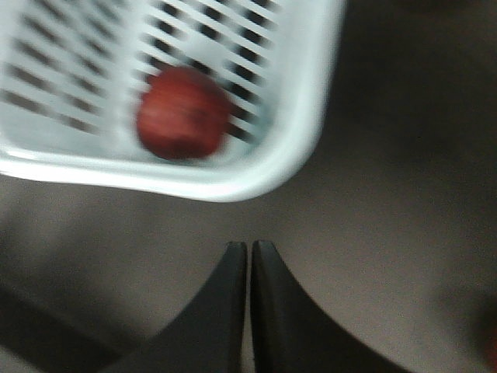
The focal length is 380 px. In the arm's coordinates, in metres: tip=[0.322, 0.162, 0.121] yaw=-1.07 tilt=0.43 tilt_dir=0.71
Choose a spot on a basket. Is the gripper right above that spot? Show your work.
Basket: at (78, 58)
Spot straight below the gripper: (267, 221)
Offset right in the picture ~ -0.136 m
Offset up in the picture ~ 0.120 m
Picture right, in the arm's axes = (cos(yaw), sin(yaw)) = (cos(-1.07), sin(-1.07)) = (0.480, -0.877)
Picture up, in the arm's axes = (-sin(yaw), cos(yaw)) = (0.877, 0.480)
Move = offset right * picture right + offset up * picture up = -0.136 * (0.480, -0.877) + 0.120 * (0.877, 0.480) = (0.040, 0.177) m
Goal = tip + move = (0.322, 0.162) + (0.040, 0.177) = (0.362, 0.339) m
Distance to move = sqrt(0.040**2 + 0.177**2) = 0.181 m
Lined up (within 0.02 m)? 0.181 >= 0.02, so no
